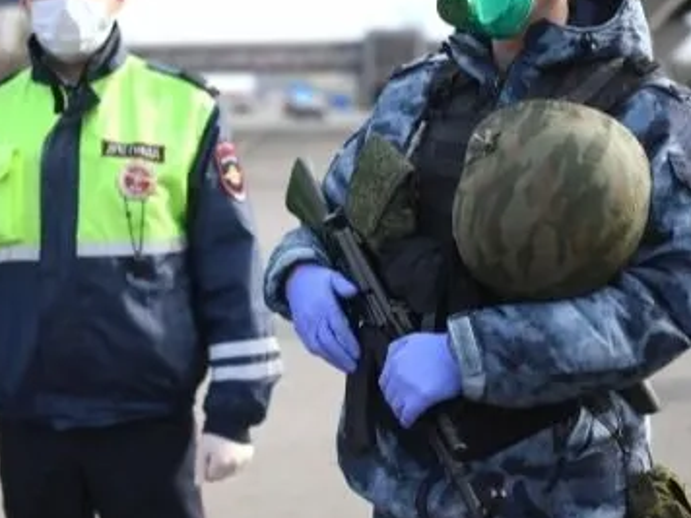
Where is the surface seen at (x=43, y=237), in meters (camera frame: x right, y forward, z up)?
(-0.64, 2.79, 0.05)

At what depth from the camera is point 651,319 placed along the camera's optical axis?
2.02 metres

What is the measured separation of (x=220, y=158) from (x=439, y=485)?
1042 mm

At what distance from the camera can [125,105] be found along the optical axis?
2875 millimetres

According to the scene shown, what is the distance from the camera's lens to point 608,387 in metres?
2.06

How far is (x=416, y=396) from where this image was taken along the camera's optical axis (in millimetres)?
2041

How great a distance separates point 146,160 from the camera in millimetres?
2829

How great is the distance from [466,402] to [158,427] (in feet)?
3.14

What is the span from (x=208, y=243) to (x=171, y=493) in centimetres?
56

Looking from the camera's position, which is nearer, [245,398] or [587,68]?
[587,68]

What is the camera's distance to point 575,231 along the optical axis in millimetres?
1978

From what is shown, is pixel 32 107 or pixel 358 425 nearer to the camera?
pixel 358 425

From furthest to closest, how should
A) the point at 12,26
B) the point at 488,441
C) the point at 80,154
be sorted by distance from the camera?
the point at 12,26
the point at 80,154
the point at 488,441

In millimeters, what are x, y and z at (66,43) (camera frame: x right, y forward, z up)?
(-608, 2850, 470)

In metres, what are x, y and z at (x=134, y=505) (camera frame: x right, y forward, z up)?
(-0.46, 2.85, -0.54)

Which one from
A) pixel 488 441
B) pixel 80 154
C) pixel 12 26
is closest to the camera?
pixel 488 441

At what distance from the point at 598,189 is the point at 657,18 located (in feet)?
138

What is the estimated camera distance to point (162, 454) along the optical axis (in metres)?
2.89

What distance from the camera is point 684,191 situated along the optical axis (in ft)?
6.78

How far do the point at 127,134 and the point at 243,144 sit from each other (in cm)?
2961

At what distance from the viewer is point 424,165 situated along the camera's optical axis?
2275mm

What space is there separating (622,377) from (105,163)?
127 centimetres

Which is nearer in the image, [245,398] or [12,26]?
[245,398]
